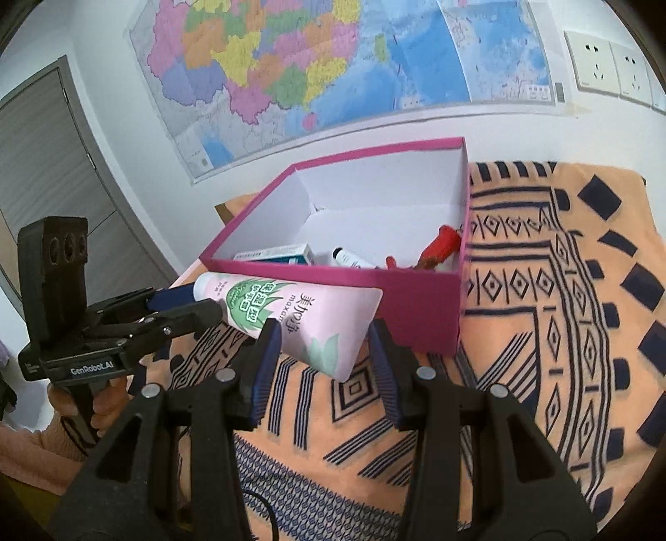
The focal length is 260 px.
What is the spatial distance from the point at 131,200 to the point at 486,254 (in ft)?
5.064

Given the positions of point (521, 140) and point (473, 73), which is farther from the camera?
point (521, 140)

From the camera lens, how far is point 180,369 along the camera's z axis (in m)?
0.298

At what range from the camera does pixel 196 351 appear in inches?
12.46

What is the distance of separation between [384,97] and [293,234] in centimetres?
27.3

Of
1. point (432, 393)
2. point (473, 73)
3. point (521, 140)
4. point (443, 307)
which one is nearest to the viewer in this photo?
point (432, 393)

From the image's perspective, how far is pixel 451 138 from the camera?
10.64 inches

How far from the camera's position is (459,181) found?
1.012 feet

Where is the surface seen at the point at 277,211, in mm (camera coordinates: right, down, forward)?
(-75, -81, 405)

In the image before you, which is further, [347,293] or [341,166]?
[341,166]

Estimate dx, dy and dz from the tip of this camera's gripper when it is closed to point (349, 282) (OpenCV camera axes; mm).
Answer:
(17, -22, 51)

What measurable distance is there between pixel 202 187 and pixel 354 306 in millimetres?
760

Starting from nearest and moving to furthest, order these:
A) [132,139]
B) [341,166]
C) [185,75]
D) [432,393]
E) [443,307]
1. [432,393]
2. [443,307]
3. [341,166]
4. [185,75]
5. [132,139]

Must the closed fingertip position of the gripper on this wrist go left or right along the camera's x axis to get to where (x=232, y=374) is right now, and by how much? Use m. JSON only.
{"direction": "left", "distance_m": 0.031}

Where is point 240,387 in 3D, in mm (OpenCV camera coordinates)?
(-27, 40, 72)

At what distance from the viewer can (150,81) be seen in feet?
1.605

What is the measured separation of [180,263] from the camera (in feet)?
4.516

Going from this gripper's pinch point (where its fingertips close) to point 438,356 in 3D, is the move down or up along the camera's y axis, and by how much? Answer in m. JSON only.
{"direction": "down", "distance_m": 0.047}

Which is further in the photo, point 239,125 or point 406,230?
point 239,125

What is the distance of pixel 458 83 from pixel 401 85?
0.084 m

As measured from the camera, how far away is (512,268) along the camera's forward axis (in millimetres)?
225

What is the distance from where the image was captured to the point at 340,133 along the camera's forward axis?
399 millimetres

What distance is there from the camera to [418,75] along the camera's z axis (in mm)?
268

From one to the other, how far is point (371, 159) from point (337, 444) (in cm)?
35.5

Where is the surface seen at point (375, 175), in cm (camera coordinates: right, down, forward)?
(7.9, -13.1, 36.9)

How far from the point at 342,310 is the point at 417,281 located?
0.056m

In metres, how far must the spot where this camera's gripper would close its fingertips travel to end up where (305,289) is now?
0.025
